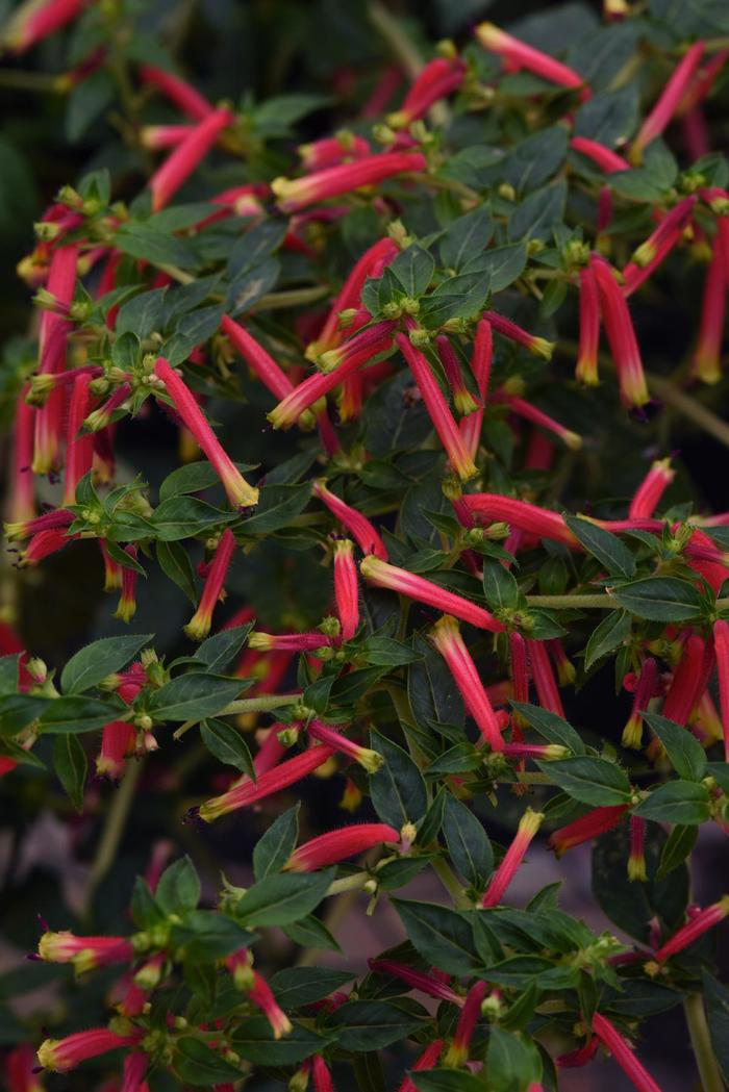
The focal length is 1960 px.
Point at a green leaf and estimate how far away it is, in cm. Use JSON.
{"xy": [283, 897], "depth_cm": 25.1}
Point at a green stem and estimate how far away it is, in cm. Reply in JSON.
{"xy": [112, 829], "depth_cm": 41.8}
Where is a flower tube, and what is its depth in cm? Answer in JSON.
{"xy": [205, 437], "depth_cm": 27.9}
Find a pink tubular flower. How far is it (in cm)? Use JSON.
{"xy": [621, 336], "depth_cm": 30.7}
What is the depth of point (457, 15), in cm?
42.9
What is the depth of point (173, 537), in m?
0.271
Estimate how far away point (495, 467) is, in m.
0.300
